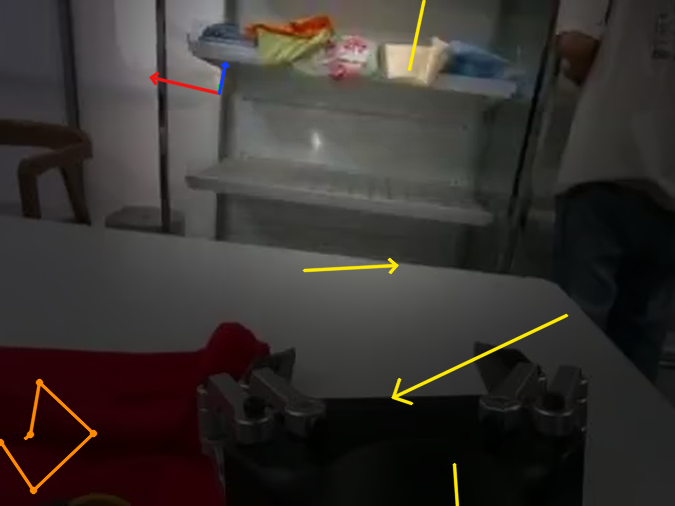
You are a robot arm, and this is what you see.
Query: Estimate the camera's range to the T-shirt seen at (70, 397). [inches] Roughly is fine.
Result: 13 in
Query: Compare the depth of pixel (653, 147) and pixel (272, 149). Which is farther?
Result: pixel (272, 149)
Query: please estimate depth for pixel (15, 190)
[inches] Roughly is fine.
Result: 79 in
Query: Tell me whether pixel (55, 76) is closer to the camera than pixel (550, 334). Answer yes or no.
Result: no
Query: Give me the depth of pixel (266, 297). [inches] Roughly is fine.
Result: 20 in
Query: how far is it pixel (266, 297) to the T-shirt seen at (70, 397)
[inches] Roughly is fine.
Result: 9 in
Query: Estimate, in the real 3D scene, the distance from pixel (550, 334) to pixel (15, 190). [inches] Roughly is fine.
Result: 88 in
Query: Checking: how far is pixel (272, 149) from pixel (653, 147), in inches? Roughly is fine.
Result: 48 in
